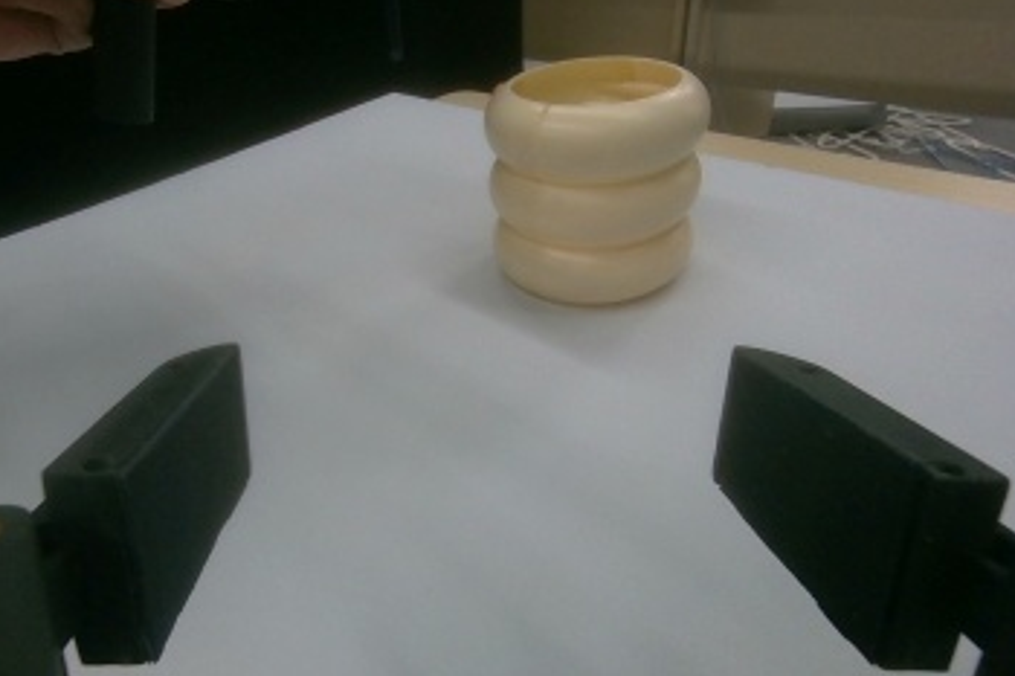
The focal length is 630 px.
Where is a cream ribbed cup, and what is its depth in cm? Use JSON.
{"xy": [595, 172], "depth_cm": 27.2}
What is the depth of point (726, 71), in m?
1.533
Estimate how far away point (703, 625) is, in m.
0.184
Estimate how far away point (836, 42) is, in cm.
136.1
